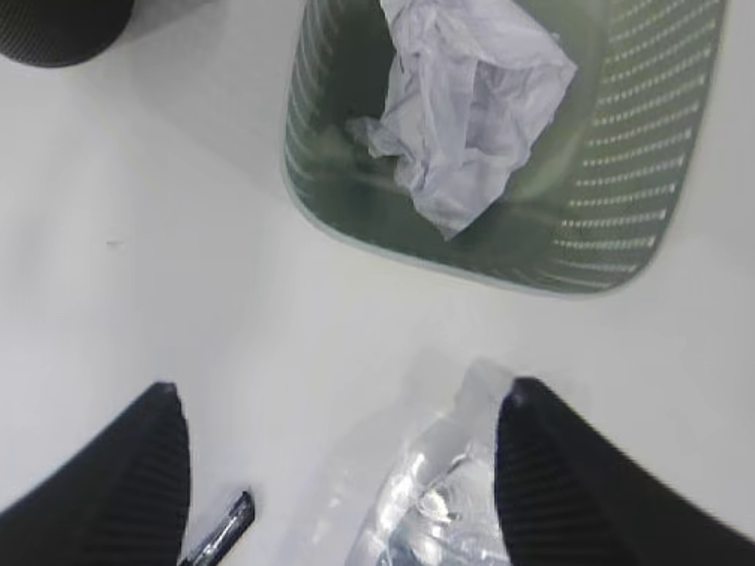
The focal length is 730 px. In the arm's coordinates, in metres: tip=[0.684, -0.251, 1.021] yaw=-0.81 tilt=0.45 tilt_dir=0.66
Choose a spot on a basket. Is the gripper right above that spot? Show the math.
Basket: pixel (661, 142)
Going straight down, the gripper lands at: (307, 312)
Error right in the picture: about 0.141 m
Error up in the picture: about 0.071 m
Picture right, in the arm's axes = (cos(yaw), sin(yaw)) = (cos(-0.81), sin(-0.81)) = (0.689, -0.724)
Picture up, in the arm's axes = (-sin(yaw), cos(yaw)) = (0.724, 0.689)
Move = error right * picture right + error up * picture up = 0.141 * (0.689, -0.724) + 0.071 * (0.724, 0.689) = (0.149, -0.053) m
Goal = tip + move = (0.684, -0.251) + (0.149, -0.053) = (0.833, -0.304) m
Length of the move = sqrt(0.149^2 + (-0.053)^2) = 0.158 m
Lined up (within 0.02 m)? 0.158 >= 0.02, so no
